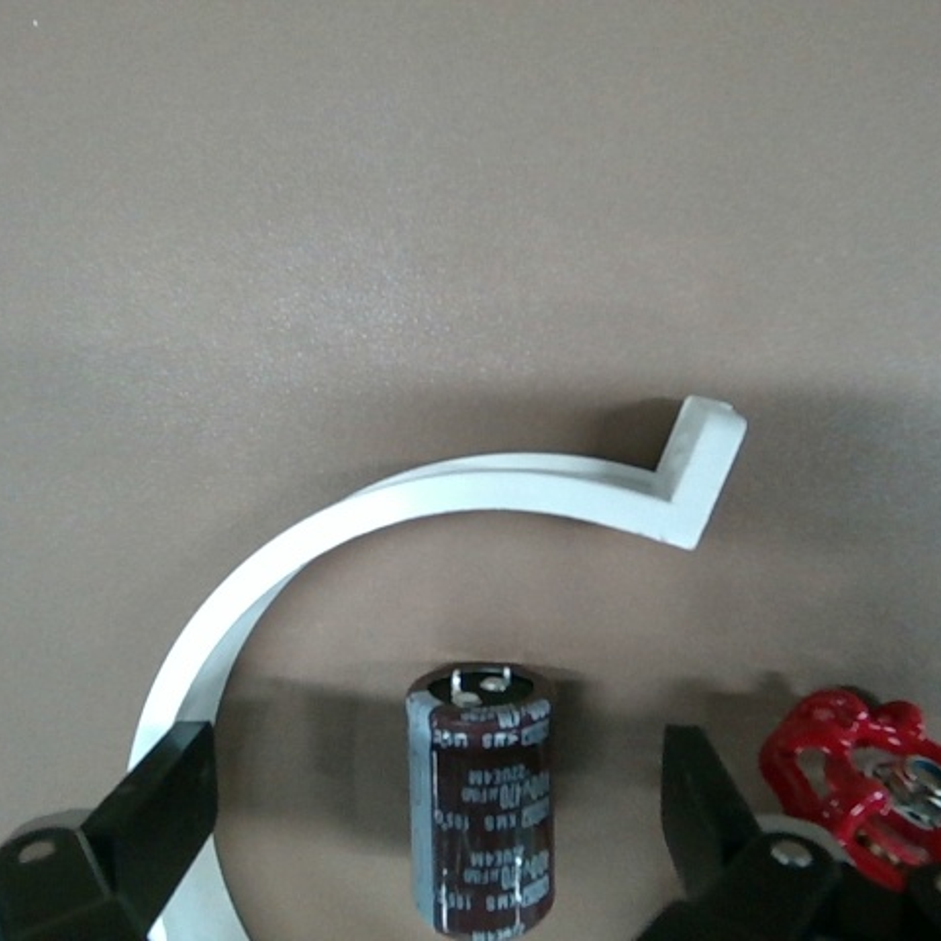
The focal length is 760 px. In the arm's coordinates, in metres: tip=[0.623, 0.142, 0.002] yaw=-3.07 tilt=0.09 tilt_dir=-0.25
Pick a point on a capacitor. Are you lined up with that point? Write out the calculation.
Capacitor: at (477, 716)
Where the gripper would land: (438, 766)
Offset right in the picture: about 0.010 m
Offset up in the picture: about 0.018 m
Picture right, in the arm's axes = (cos(yaw), sin(yaw)) = (cos(-3.07), sin(-3.07)) = (-0.997, -0.072)
Picture up, in the arm's axes = (-sin(yaw), cos(yaw)) = (0.072, -0.997)
Move = offset right * picture right + offset up * picture up = 0.010 * (-0.997, -0.072) + 0.018 * (0.072, -0.997) = (-0.009, -0.019) m
Goal = tip + move = (0.623, 0.142) + (-0.009, -0.019) = (0.614, 0.123) m
Distance to move = sqrt((-0.009)^2 + (-0.019)^2) = 0.021 m
Lined up (within 0.02 m)? 0.021 >= 0.02, so no
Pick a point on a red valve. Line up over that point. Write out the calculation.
Red valve: at (857, 769)
Where the gripper would land: (438, 766)
Offset right in the picture: about 0.082 m
Offset up in the picture: about 0.008 m
Picture right, in the arm's axes = (cos(yaw), sin(yaw)) = (cos(-3.07), sin(-3.07)) = (-0.997, -0.072)
Picture up, in the arm's axes = (-sin(yaw), cos(yaw)) = (0.072, -0.997)
Move = offset right * picture right + offset up * picture up = 0.082 * (-0.997, -0.072) + 0.008 * (0.072, -0.997) = (-0.081, -0.014) m
Goal = tip + move = (0.623, 0.142) + (-0.081, -0.014) = (0.542, 0.128) m
Distance to move = sqrt((-0.081)^2 + (-0.014)^2) = 0.082 m
Lined up before the move (within 0.02 m)? 0.082 >= 0.02, so no
